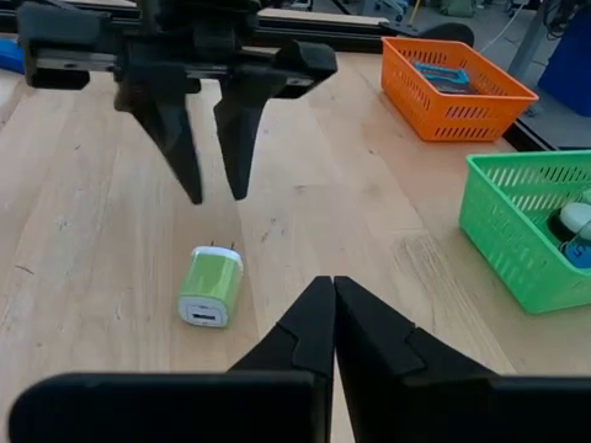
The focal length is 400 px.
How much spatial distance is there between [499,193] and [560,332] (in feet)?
0.313

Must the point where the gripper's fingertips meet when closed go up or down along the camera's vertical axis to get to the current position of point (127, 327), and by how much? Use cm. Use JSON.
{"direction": "down", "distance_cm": 3.9}

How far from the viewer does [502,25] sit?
3469 millimetres

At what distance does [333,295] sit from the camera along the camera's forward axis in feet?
0.298

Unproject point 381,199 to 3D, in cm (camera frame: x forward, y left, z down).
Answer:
(32.9, -7.0, -1.8)

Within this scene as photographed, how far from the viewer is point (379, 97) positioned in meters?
0.476

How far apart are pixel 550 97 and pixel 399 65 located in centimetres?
303.2

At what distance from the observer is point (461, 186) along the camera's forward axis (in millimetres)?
359

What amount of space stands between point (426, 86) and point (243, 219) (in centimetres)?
22.9

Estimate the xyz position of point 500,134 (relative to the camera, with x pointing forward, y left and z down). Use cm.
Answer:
(41.7, -21.4, -9.1)

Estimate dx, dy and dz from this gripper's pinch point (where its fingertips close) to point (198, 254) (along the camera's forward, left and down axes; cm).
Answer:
(11.5, 6.4, -0.1)

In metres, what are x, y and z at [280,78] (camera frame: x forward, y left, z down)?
(0.244, 0.009, -0.088)

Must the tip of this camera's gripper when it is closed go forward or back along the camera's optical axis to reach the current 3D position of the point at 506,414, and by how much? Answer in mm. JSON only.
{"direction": "back", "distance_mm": 74}

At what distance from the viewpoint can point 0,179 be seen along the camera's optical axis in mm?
289

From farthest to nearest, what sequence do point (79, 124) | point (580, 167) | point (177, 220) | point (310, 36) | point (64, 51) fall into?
point (310, 36)
point (79, 124)
point (580, 167)
point (177, 220)
point (64, 51)

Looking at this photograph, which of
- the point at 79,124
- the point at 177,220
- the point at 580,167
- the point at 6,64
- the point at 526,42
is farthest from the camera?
the point at 526,42

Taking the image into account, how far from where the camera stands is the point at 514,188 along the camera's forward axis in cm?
30.8

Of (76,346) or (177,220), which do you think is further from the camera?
(177,220)

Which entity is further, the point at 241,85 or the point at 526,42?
the point at 526,42

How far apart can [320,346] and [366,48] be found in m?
0.598

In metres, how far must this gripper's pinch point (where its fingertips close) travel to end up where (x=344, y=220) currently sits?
0.198

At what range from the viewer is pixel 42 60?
18.6 centimetres

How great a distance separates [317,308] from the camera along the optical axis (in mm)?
83

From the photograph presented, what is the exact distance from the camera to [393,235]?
0.979 ft

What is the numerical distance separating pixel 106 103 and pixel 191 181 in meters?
0.223

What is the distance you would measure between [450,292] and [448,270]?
2.1 cm

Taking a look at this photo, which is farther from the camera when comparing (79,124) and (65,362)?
(79,124)
